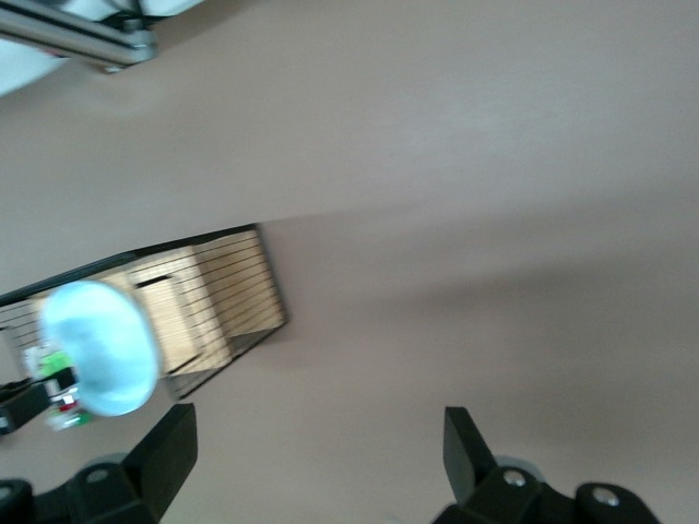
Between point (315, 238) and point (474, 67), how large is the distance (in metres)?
0.297

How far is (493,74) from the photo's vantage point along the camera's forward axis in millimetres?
484

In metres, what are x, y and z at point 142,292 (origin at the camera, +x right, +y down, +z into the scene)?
(-0.260, 0.035, 0.522)

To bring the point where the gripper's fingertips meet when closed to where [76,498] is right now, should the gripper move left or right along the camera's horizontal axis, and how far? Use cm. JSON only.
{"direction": "left", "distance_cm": 5.4}

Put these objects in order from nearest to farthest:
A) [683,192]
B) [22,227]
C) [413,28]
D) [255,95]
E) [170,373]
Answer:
1. [683,192]
2. [413,28]
3. [170,373]
4. [255,95]
5. [22,227]

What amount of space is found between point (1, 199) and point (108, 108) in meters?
0.327

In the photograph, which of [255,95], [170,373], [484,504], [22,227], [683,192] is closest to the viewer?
[484,504]

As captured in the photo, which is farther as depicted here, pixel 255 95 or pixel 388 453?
pixel 388 453

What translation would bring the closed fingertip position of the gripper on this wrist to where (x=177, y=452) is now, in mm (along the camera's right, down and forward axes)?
(-45, 1, -30)

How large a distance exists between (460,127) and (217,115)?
1.128 ft

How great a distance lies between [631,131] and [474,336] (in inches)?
11.70

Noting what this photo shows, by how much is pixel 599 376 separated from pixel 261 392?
49.1cm

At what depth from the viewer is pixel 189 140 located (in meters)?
0.633

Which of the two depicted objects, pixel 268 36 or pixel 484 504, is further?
pixel 268 36

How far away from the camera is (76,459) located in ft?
2.938

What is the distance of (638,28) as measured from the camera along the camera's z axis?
0.433 m

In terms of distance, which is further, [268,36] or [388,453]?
[388,453]

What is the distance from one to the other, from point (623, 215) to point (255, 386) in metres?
0.576

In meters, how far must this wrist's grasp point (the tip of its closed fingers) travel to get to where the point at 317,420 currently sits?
0.542

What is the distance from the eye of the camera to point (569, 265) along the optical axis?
1.645 ft

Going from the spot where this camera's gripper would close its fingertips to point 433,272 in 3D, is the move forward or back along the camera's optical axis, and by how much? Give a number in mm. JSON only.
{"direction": "forward", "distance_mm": 393}

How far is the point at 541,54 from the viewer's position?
46.5 centimetres

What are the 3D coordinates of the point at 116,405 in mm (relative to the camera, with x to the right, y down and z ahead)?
(-317, 190, 562)

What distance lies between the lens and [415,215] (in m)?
0.549

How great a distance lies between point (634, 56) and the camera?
43.9cm

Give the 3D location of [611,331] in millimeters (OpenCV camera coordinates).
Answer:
(310, 81, 503)

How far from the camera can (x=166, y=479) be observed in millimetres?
126
